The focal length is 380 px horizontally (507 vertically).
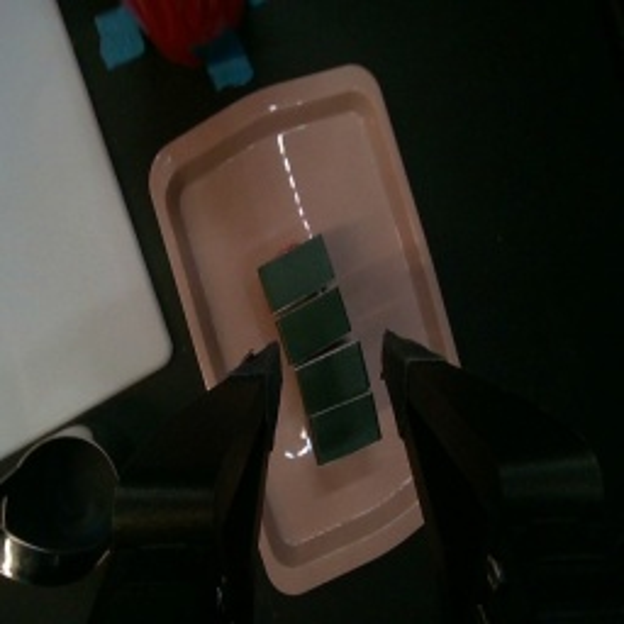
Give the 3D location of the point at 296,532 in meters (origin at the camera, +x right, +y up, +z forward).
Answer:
(-0.012, -0.103, 0.238)

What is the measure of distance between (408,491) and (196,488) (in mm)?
202

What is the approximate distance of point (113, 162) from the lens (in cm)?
22.9

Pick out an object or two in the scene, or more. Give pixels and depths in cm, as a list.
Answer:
- pink tray [220, 196]: 23.7 cm
- sushi roll [325, 357]: 21.1 cm
- metal cutter [54, 500]: 21.5 cm

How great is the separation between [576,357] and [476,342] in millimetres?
79

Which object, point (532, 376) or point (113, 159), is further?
point (532, 376)

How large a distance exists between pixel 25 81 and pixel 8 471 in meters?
0.17

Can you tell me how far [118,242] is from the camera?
0.743 feet

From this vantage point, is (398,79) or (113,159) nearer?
(113,159)

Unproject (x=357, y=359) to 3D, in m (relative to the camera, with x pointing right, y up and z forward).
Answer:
(0.023, -0.019, 0.211)

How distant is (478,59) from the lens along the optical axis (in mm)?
265

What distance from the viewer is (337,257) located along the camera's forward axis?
24.7 cm

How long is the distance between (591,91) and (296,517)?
30.9cm

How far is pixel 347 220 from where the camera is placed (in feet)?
0.81

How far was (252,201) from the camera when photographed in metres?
0.24

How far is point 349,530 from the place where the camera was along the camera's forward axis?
239 mm

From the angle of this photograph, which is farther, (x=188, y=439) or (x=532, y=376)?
(x=532, y=376)

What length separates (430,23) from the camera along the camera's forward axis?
0.26 m
